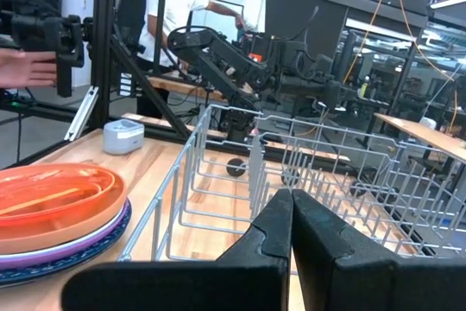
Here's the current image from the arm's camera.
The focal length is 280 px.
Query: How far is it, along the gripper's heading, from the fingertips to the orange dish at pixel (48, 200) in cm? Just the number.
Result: 20.4
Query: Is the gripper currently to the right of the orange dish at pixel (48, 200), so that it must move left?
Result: yes
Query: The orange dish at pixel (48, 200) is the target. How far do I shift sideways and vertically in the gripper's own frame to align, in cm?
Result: left by 28.5; down by 11.9
